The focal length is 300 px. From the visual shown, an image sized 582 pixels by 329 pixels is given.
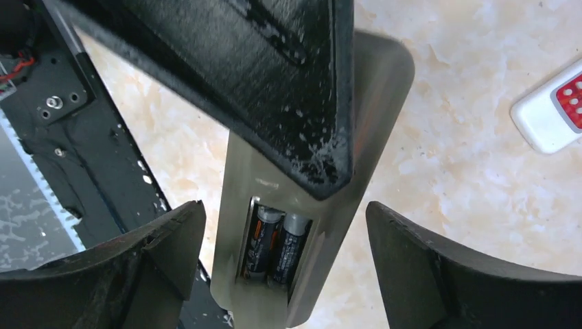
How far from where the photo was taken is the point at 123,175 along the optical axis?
0.324 meters

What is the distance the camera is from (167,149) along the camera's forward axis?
314mm

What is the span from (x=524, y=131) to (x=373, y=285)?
8.18 inches

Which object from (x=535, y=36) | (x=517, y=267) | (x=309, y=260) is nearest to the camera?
(x=517, y=267)

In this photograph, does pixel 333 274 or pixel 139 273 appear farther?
pixel 333 274

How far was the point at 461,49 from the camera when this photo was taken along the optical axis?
262 mm

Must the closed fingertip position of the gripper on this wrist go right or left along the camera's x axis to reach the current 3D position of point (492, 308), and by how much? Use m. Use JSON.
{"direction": "right", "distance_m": 0.043}

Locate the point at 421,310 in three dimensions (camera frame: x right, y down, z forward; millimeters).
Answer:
(39, 43, 88)

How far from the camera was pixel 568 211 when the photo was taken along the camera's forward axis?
28.0 cm

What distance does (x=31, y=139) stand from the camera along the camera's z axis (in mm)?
322

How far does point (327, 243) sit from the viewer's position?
10.8cm

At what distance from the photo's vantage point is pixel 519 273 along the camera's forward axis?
6.3 centimetres

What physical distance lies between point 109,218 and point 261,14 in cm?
34.8

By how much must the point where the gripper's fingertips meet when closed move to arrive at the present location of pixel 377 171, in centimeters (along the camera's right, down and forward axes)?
(8.9, -1.5, 14.4)

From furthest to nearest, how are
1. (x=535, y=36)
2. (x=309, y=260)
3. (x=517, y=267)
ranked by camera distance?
(x=535, y=36)
(x=309, y=260)
(x=517, y=267)

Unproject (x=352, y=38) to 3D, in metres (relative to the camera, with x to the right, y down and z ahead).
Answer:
(0.013, -0.027, 0.062)

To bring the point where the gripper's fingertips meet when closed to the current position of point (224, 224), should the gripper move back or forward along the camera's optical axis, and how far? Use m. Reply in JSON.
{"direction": "back", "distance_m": 0.039}

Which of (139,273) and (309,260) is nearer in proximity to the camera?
(139,273)

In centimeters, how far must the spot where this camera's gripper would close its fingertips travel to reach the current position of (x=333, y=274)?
20.4

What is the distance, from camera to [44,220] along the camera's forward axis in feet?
1.122

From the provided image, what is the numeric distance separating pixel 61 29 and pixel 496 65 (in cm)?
42.2

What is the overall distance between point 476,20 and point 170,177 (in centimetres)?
33.1

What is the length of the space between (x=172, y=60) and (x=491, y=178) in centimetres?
30.9

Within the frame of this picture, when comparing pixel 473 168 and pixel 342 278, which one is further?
pixel 342 278

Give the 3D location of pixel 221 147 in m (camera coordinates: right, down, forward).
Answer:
(-0.072, -0.019, 0.307)

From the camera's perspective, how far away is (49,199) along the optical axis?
336 millimetres

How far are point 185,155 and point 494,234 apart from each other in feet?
1.064
